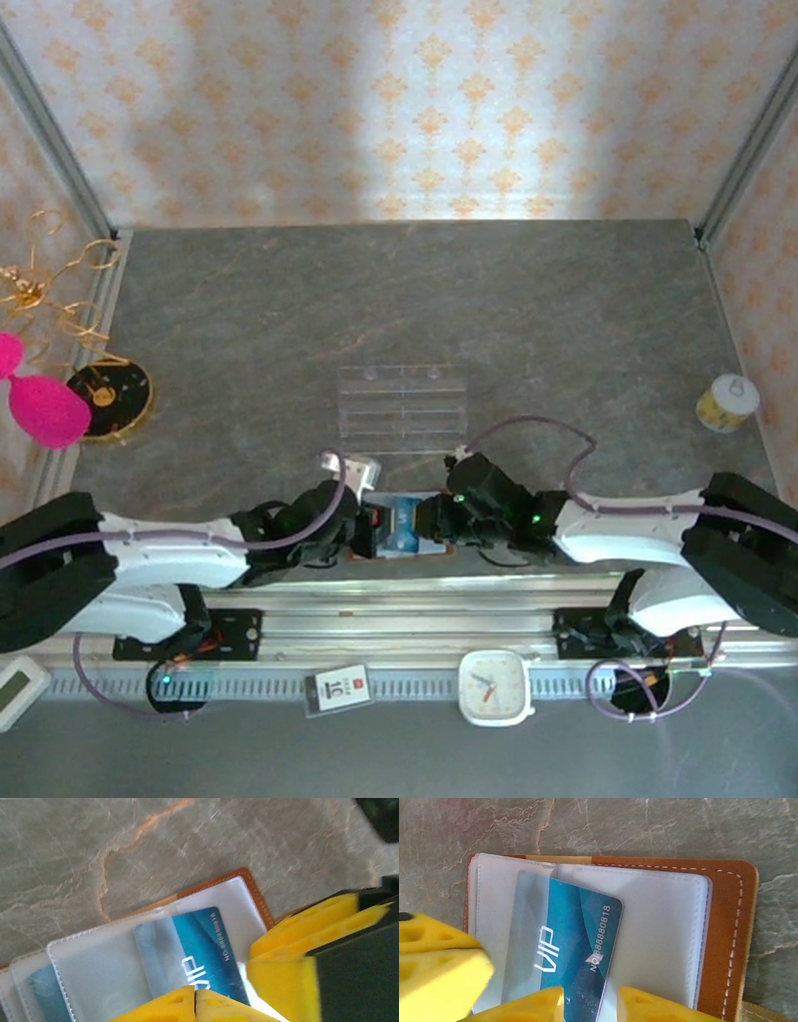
To point right at the card holder at [726, 937], I need to shift 40 mm to the right and 30 mm up.
